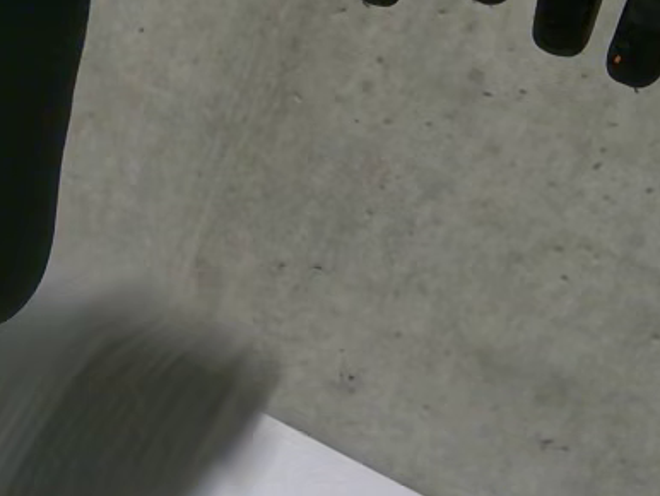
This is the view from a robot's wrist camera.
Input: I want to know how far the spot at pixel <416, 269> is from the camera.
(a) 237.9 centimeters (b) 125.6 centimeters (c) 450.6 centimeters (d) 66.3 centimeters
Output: d
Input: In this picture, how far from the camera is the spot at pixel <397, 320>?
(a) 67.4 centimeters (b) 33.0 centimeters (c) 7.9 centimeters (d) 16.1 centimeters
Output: a
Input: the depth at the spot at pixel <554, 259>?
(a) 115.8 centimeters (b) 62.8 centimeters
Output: b
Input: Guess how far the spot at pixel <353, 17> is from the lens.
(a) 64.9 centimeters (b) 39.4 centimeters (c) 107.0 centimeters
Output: a
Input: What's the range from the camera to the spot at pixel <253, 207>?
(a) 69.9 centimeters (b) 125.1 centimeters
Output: a
